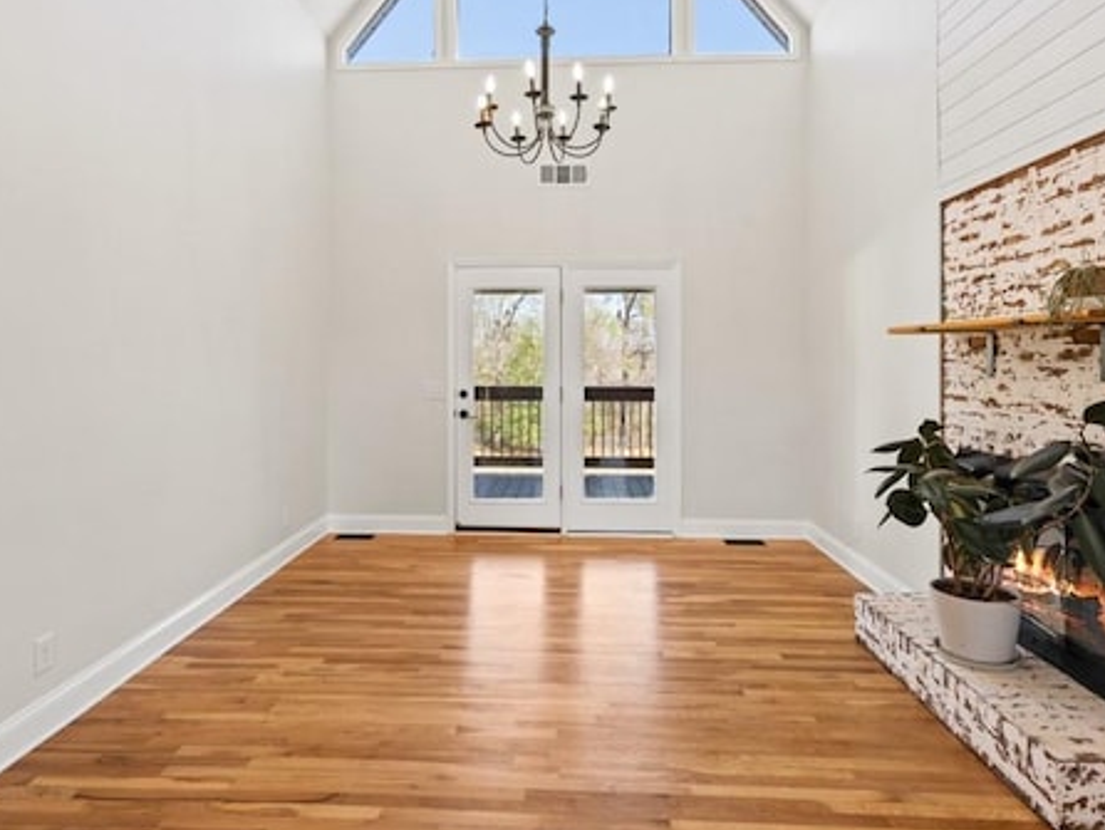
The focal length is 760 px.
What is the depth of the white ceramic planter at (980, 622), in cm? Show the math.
Edges: (932, 616), (1020, 616)
Real span ≈ 32.0 cm
Span in pixels = 1020 − 932 = 88 px
Depth = focal length × real span / span in pixels = 760 × 32.0 / 88 = 276.4 cm
